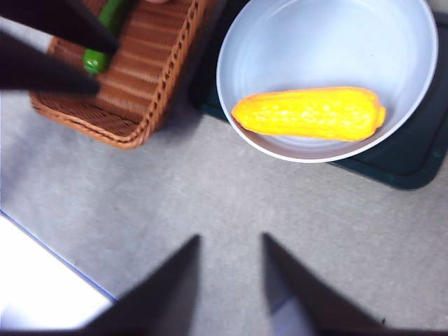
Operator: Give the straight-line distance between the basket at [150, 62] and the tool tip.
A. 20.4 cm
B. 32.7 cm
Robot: B
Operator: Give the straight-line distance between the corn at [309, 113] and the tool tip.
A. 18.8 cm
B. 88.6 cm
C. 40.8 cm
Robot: A
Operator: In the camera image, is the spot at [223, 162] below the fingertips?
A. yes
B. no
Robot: B
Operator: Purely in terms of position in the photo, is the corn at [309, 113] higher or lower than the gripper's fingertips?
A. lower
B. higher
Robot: B
